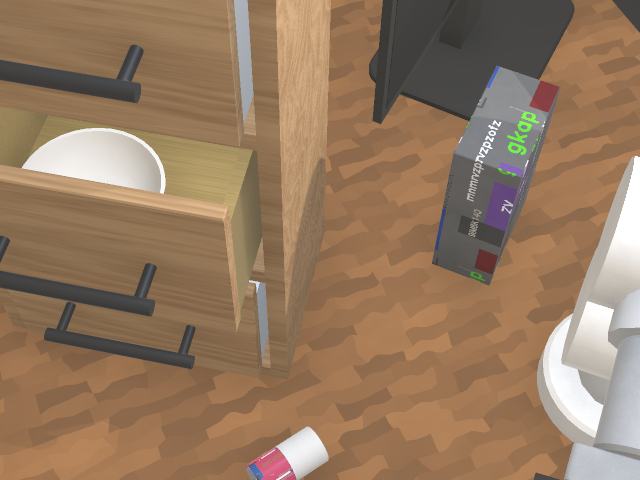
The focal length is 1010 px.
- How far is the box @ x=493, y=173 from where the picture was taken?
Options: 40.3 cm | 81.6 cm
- 81.6 cm
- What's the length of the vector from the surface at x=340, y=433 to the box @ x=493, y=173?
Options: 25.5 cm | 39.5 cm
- 25.5 cm
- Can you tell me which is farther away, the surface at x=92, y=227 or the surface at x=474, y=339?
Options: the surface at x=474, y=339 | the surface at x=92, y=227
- the surface at x=474, y=339
